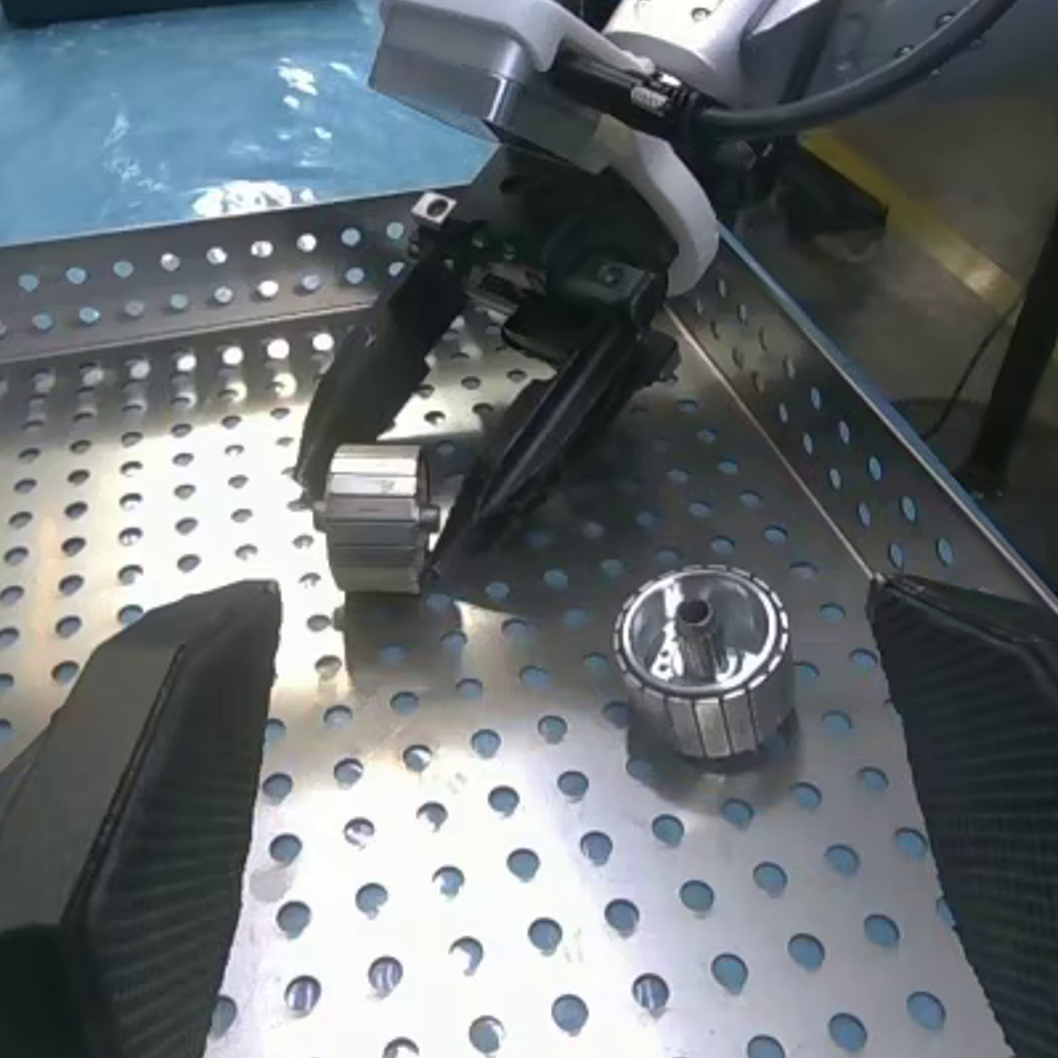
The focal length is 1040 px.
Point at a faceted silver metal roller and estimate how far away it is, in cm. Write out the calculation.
Location: (701, 635)
Edges: (705, 568), (705, 757)
Size in the image = 757 - 568 = 189 px
Real size ≈ 3.9 cm
Distance from the camera = focal length * real size / size in the image = 1040 * 3.9 / 189 = 21.5 cm
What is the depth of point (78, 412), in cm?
31.4
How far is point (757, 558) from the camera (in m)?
0.252
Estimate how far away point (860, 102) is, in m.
0.231
